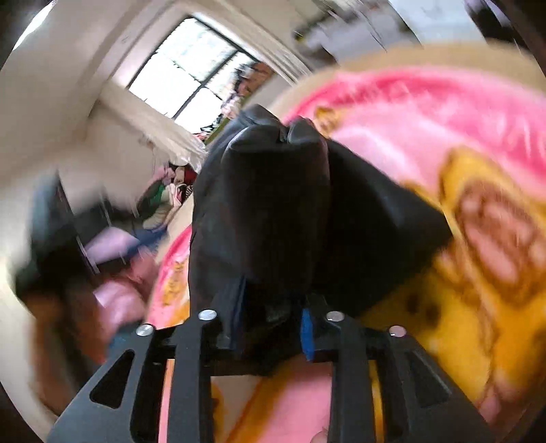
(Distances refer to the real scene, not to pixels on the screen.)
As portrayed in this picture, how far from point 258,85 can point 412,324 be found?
9.621 ft

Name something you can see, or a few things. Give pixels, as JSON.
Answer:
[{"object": "window", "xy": [191, 68]}]

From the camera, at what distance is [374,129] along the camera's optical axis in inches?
9.16

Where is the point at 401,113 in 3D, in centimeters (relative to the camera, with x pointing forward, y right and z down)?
(20.5, 17.0, -14.5)

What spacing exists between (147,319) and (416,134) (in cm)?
103.8

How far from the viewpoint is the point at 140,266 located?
0.90 m

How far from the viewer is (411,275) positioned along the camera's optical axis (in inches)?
4.48

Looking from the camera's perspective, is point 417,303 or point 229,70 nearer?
point 417,303

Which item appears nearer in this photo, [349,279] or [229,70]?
[349,279]

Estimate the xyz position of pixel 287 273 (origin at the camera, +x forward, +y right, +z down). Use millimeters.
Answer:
(105, 8, 25)

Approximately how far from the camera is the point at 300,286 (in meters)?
0.11

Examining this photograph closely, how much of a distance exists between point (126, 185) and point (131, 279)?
2.43 meters

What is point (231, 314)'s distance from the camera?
0.08 meters

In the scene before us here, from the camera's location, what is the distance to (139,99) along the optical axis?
2.10m

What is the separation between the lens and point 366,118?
0.858 feet

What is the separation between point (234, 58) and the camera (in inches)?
100.50

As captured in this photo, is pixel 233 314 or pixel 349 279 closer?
pixel 233 314

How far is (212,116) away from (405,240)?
136.72 inches
